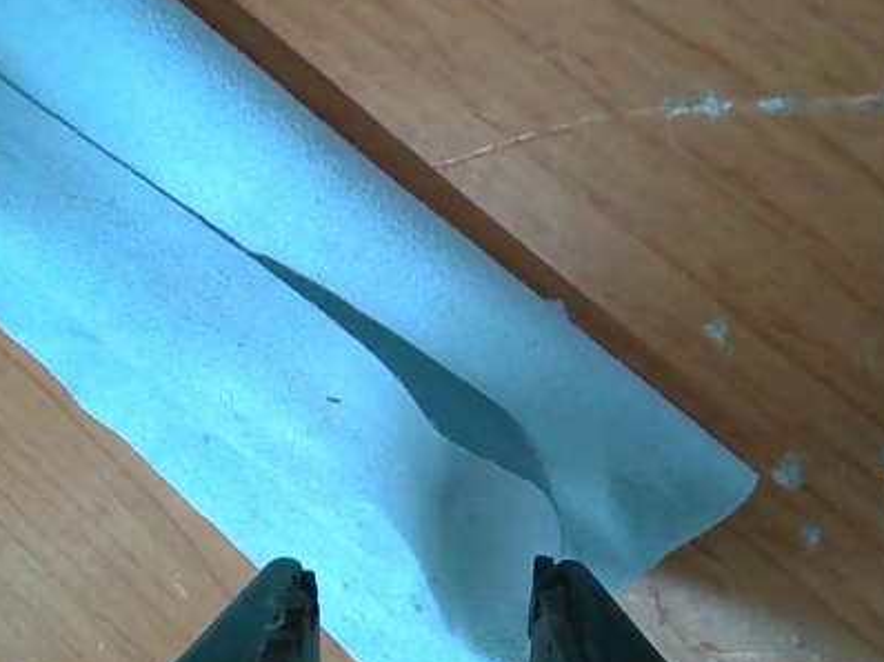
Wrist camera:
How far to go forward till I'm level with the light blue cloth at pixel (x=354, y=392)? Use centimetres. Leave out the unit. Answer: 2.0
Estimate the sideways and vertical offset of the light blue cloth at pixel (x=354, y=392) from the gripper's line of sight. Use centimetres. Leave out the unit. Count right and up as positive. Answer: -0.9, +1.3
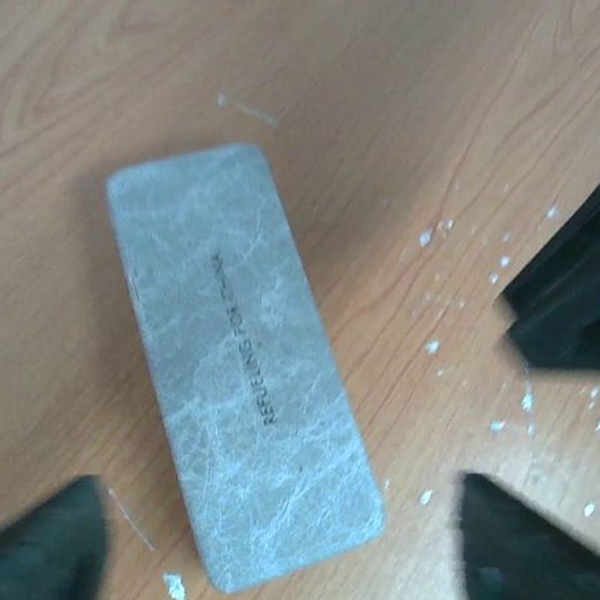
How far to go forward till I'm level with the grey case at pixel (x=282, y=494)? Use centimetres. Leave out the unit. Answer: 6.4
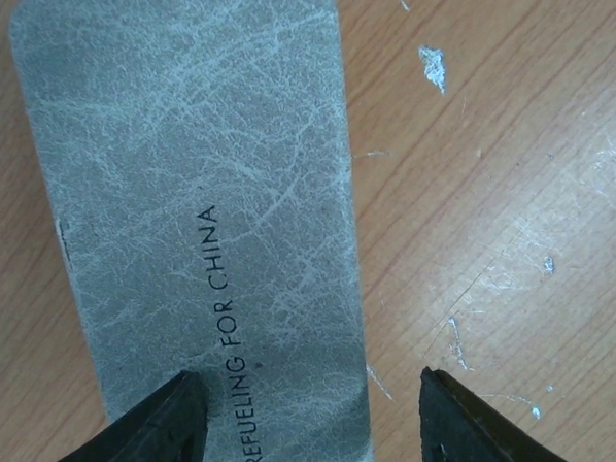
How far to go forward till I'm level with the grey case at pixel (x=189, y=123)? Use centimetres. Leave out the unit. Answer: 1.2
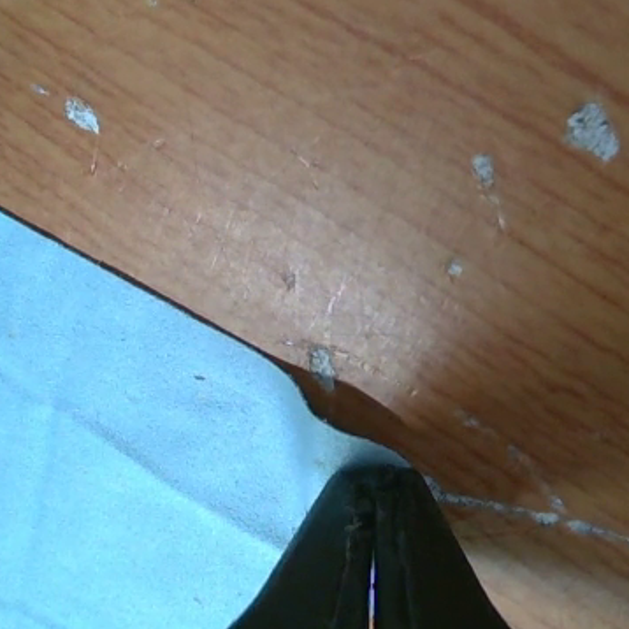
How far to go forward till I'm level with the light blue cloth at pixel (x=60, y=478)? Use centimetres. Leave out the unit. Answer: 1.8
